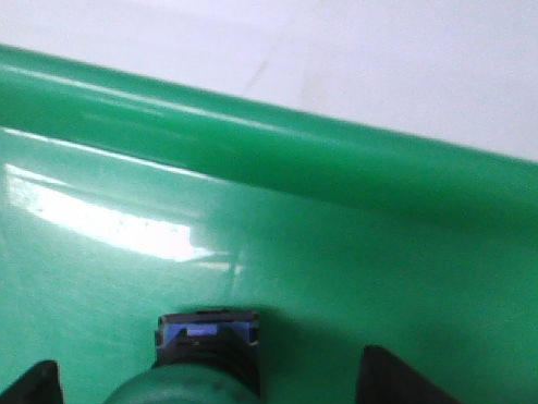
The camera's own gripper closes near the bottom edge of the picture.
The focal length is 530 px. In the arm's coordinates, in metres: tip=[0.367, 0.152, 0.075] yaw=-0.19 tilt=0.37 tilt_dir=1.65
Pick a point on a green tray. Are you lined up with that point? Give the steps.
Green tray: pixel (407, 244)
Spot straight below the gripper: (218, 395)
Error right in the picture ≈ 0.055 m
Error up in the picture ≈ 0.031 m
Picture right, in the arm's axes = (cos(yaw), sin(yaw)) = (cos(-0.19), sin(-0.19)) = (0.982, -0.189)
Picture up, in the arm's axes = (-sin(yaw), cos(yaw)) = (0.189, 0.982)
Move = error right × picture right + error up × picture up = 0.055 × (0.982, -0.189) + 0.031 × (0.189, 0.982) = (0.060, 0.020) m
New position = tip + move = (0.367, 0.152) + (0.060, 0.020) = (0.427, 0.172) m
Distance to move = √(0.060² + 0.020²) = 0.063 m
Lined up (within 0.02 m)? 0.063 ≥ 0.02, so no
